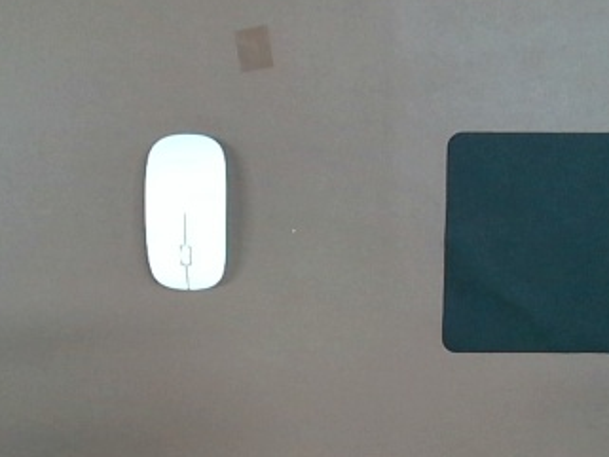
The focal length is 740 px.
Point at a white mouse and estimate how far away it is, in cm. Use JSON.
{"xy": [186, 164], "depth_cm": 52.3}
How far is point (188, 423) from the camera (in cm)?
56.2
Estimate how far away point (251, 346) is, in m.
0.55
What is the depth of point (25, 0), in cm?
51.7
